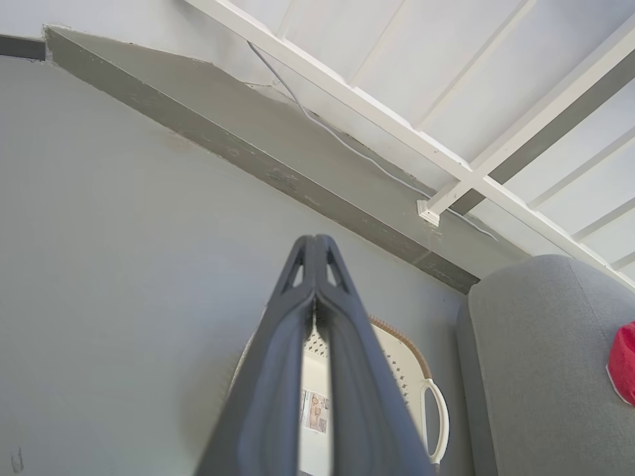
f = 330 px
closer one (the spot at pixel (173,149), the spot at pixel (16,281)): the spot at pixel (16,281)
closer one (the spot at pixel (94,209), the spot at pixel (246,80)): the spot at pixel (94,209)
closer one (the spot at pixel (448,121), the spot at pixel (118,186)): the spot at pixel (118,186)
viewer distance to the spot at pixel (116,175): 0.58 m
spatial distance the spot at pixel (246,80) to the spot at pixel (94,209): 0.57 m
